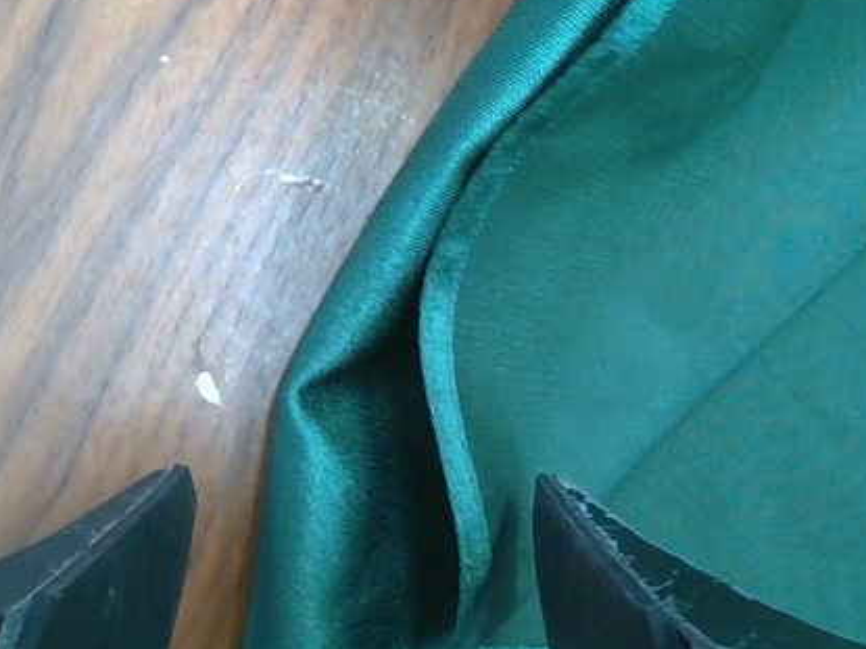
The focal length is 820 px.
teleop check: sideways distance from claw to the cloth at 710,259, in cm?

Just about 7.9 cm to the right.

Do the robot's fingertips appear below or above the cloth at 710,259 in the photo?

The robot's fingertips appear below the cloth at 710,259 in the photo.

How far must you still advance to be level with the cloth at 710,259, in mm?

61 mm in the pointing direction.

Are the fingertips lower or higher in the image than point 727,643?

The fingertips are higher in the image.

